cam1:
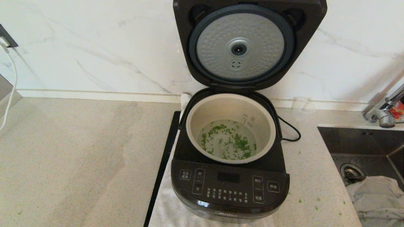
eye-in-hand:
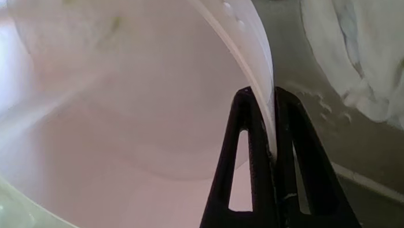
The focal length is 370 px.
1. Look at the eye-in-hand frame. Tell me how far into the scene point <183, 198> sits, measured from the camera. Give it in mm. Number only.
196
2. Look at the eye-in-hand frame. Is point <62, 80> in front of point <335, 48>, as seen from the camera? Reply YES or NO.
YES
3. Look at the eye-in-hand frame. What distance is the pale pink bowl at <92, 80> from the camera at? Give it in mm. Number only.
206
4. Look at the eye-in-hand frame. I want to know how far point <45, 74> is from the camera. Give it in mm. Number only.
206
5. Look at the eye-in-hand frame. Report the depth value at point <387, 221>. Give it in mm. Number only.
440
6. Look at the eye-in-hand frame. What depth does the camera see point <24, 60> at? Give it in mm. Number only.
198
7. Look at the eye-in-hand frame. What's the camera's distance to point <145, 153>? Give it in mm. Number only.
211
